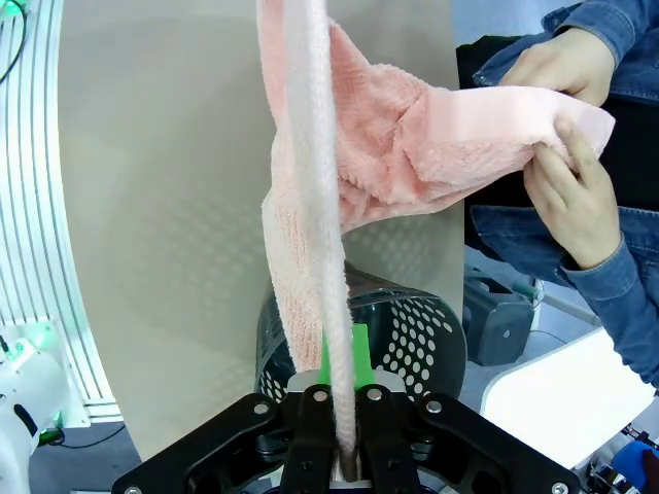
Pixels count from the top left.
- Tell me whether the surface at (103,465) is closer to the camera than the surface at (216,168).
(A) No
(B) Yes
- (A) No
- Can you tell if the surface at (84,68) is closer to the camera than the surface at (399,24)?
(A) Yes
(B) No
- (A) Yes
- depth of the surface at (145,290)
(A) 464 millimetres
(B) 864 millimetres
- (A) 464 millimetres
